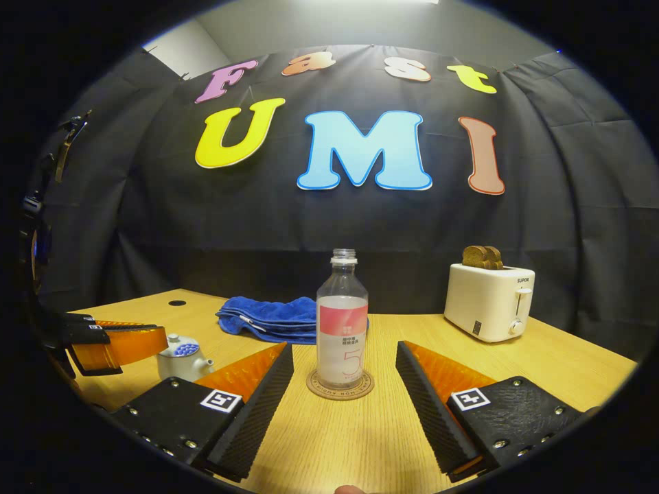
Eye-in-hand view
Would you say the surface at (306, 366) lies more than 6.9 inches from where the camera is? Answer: Yes
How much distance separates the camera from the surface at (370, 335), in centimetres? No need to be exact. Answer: Roughly 43 centimetres
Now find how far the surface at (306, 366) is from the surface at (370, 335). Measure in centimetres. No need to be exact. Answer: Roughly 17 centimetres
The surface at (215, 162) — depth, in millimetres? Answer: Roughly 600 millimetres
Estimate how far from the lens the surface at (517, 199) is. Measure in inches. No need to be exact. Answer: Roughly 19 inches
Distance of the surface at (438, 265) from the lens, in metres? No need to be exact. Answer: Roughly 0.53 metres
